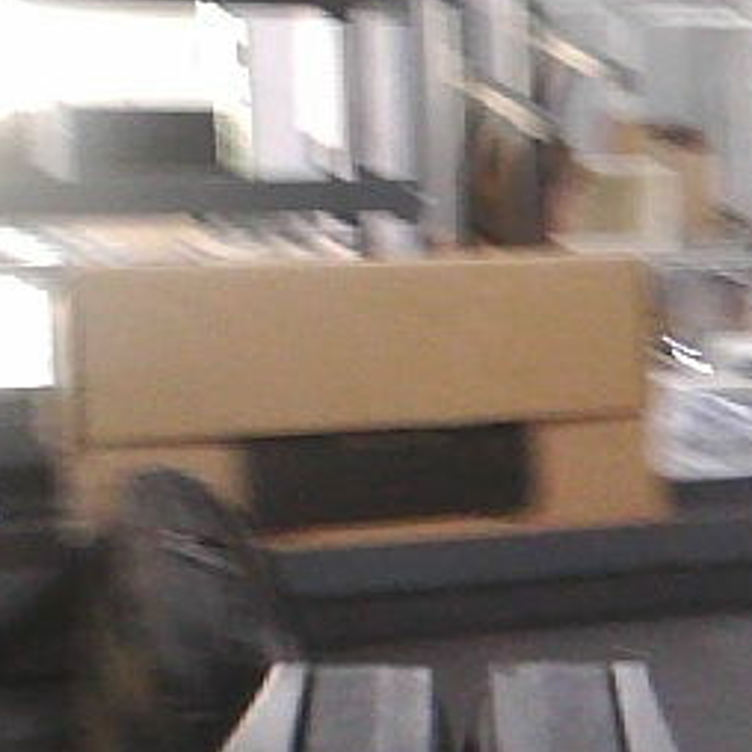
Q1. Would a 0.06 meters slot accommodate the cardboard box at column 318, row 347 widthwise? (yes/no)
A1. no

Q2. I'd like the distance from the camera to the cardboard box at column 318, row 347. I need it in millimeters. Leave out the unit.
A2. 1121

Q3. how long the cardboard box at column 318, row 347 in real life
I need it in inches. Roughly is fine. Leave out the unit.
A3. 18

